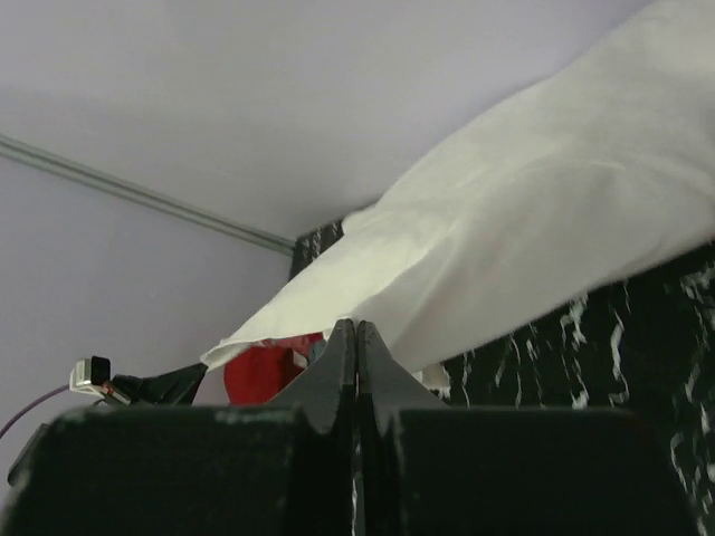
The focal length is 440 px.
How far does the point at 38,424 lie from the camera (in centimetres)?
76.6

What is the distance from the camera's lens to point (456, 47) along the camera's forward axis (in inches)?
18.09

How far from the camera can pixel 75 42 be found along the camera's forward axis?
0.520m

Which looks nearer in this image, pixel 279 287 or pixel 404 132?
pixel 404 132

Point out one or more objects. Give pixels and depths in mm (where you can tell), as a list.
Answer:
- white cloth (536, 213)
- red t-shirt (263, 370): 792 mm

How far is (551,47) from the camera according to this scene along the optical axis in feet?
1.454

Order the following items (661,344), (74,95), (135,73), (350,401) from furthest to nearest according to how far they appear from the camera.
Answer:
(74,95)
(135,73)
(661,344)
(350,401)

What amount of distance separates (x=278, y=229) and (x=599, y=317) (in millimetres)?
766

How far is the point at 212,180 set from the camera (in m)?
0.832

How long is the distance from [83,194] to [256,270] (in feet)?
1.279

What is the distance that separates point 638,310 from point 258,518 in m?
0.463

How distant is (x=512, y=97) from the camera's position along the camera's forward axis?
0.497 meters

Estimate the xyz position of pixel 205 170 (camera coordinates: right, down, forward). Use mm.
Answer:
(-288, -188, 800)

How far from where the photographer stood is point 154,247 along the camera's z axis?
3.040ft

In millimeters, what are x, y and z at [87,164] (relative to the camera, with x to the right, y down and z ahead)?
(-529, -209, 835)

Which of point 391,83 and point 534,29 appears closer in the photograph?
point 534,29

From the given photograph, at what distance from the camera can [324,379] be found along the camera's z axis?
3.60 inches

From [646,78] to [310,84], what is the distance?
0.360 metres
